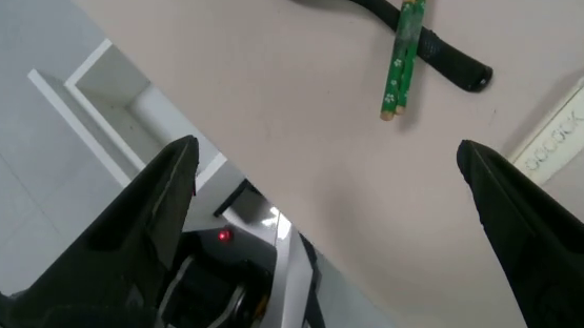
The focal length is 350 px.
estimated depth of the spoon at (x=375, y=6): 23 centimetres.
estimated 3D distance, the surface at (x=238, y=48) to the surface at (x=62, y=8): 137 centimetres.
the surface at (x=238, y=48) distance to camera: 25 centimetres.
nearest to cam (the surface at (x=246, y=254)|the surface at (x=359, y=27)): The surface at (x=359, y=27).
